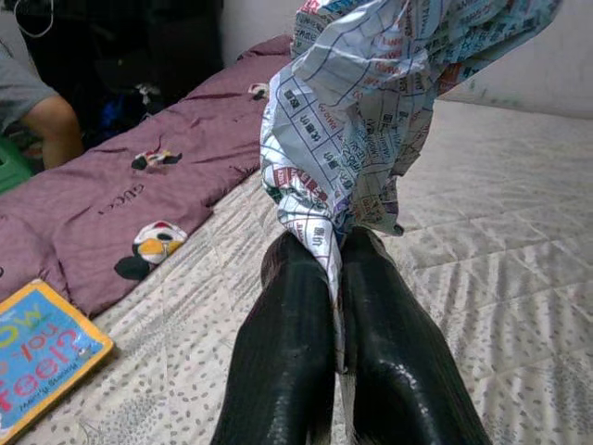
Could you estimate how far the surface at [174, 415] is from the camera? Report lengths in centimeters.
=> 43.6 cm
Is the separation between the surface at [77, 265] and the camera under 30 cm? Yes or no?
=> No
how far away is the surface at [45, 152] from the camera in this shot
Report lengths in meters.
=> 1.138 m
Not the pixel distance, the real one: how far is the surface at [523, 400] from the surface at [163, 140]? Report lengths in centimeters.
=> 91.9 cm
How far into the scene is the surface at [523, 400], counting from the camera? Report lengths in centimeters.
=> 43.8 cm
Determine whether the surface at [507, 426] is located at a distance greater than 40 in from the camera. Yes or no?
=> No
